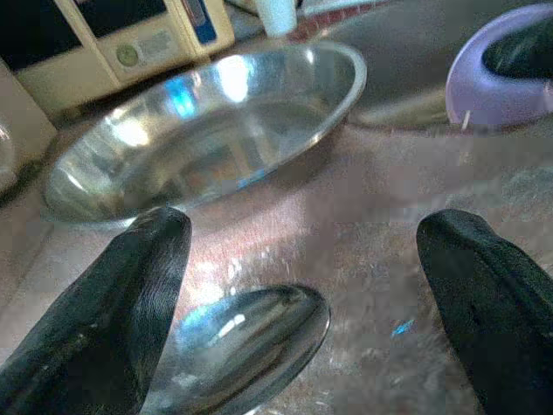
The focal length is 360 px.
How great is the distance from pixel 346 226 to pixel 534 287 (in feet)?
0.280

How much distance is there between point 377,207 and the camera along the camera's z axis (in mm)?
146

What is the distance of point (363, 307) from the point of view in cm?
11.4

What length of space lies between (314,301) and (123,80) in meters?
0.325

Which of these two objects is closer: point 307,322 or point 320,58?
point 307,322

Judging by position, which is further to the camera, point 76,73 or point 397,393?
point 76,73

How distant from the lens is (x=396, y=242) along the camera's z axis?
12.9 cm

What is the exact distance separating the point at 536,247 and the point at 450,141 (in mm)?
69

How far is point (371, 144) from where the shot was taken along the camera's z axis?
0.591 ft

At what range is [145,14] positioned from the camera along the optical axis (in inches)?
12.38

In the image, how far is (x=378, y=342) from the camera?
0.103 metres

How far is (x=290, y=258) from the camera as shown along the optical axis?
0.458 feet

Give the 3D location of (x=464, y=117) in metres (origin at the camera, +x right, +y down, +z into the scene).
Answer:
(0.199, -0.095, 0.365)

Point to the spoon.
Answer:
[235,343]

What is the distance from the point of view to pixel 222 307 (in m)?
0.114

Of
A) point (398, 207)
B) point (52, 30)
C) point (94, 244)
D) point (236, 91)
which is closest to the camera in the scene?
point (398, 207)

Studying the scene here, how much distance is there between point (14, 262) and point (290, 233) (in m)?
0.166

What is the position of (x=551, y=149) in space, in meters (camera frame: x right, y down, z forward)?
(0.113, -0.024, 0.141)
